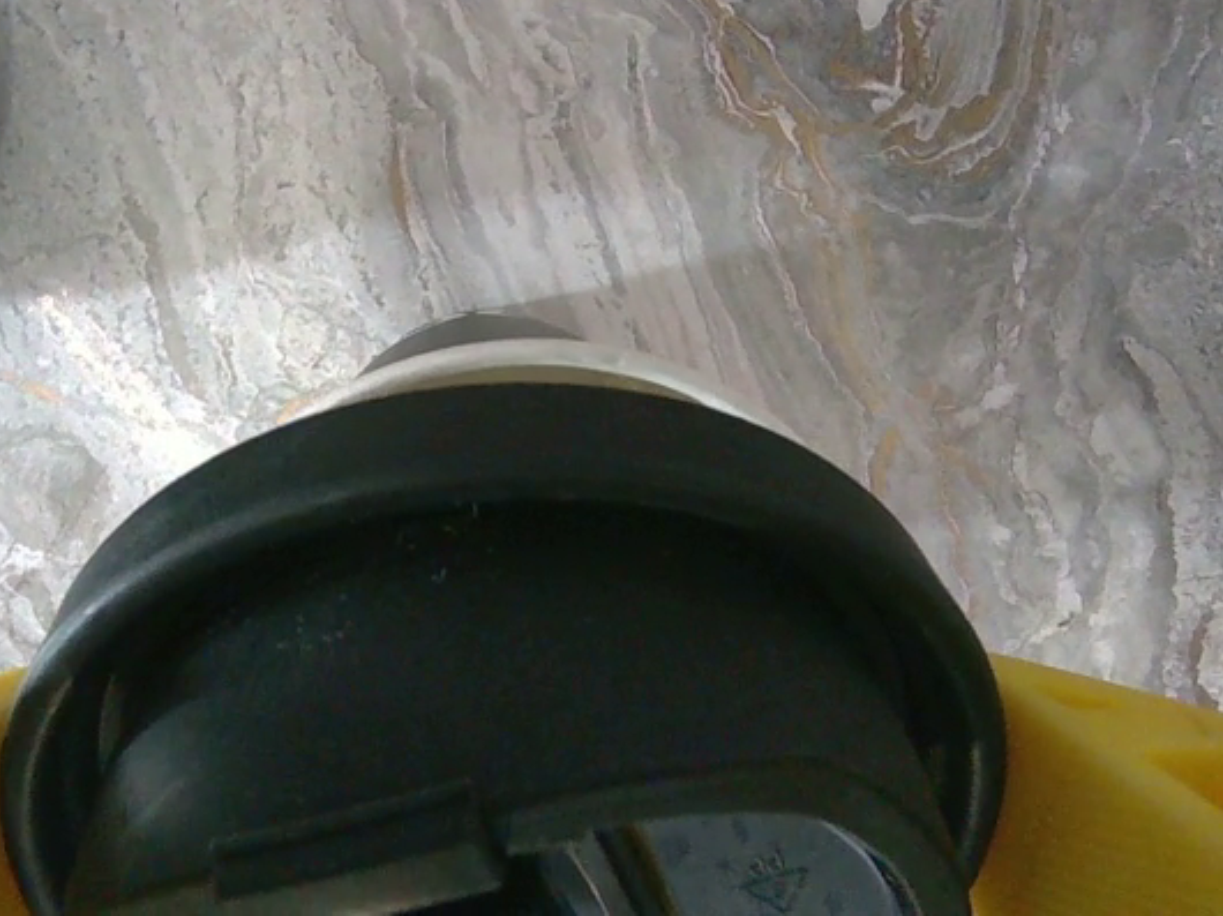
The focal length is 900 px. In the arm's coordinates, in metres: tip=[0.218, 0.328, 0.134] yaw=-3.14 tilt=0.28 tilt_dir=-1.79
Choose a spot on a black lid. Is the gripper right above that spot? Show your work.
Black lid: at (499, 640)
Spot straight below the gripper: (474, 432)
Offset right in the picture ~ -0.002 m
Offset up in the picture ~ 0.021 m (measured in the arm's xy plane; from this camera angle, the point appears below the landing spot)
Picture right, in the arm's axes = (cos(yaw), sin(yaw)) = (cos(-3.14), sin(-3.14)) = (-1.000, -0.002)
Picture up, in the arm's axes = (-sin(yaw), cos(yaw)) = (0.002, -1.000)
Move = offset right * picture right + offset up * picture up = -0.002 * (-1.000, -0.002) + 0.021 * (0.002, -1.000) = (0.002, -0.021) m
New position = tip + move = (0.218, 0.328) + (0.002, -0.021) = (0.220, 0.307) m
Length of the move = sqrt(0.002**2 + (-0.021)**2) = 0.021 m
Lined up (within 0.02 m)? 0.021 >= 0.02, so no
